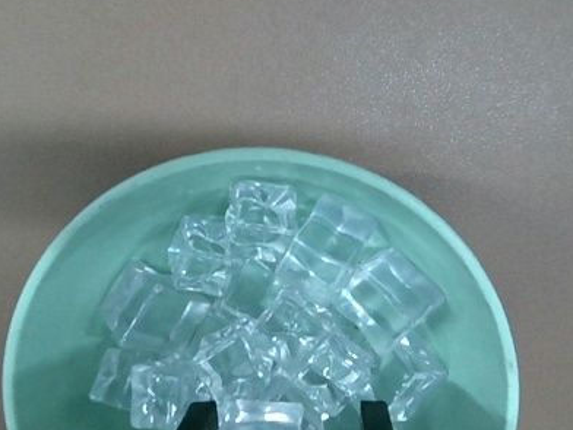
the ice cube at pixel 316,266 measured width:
1.9cm
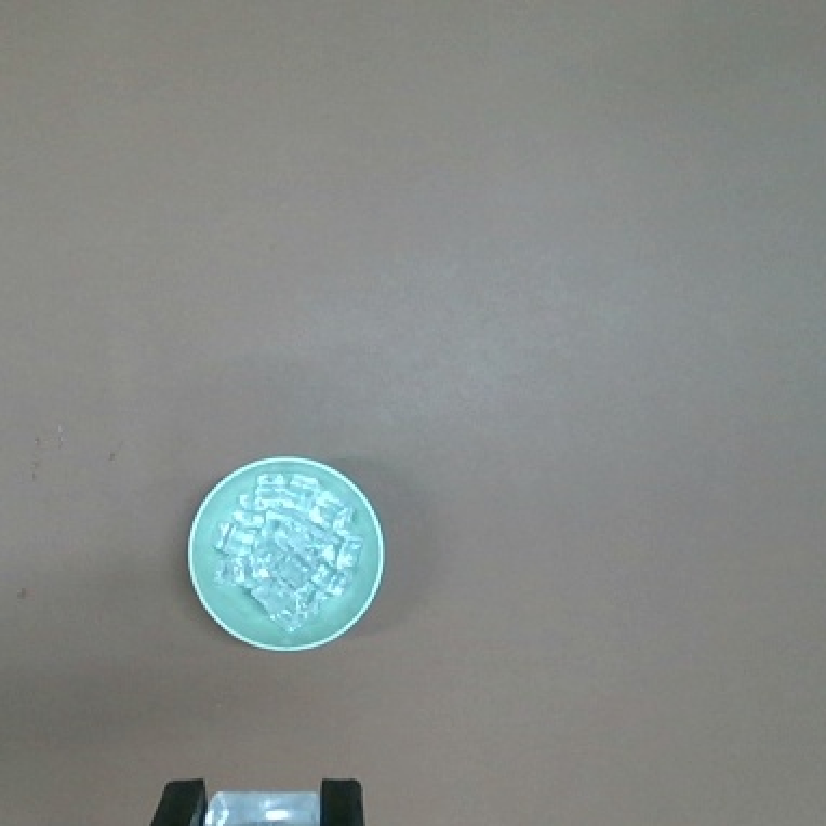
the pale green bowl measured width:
13.4cm
